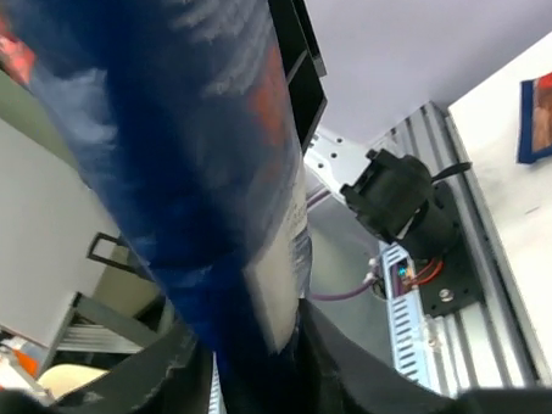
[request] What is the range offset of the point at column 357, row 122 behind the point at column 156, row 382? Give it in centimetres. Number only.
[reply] 75.6
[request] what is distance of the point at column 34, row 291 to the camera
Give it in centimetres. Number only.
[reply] 210.4
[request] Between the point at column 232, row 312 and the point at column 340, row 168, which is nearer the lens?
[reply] point at column 232, row 312
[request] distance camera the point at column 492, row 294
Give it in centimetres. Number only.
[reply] 48.9
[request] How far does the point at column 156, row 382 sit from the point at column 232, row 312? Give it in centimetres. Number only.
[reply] 1.7
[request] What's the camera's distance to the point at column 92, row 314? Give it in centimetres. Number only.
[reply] 231.0
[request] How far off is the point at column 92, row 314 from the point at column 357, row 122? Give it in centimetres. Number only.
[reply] 194.0
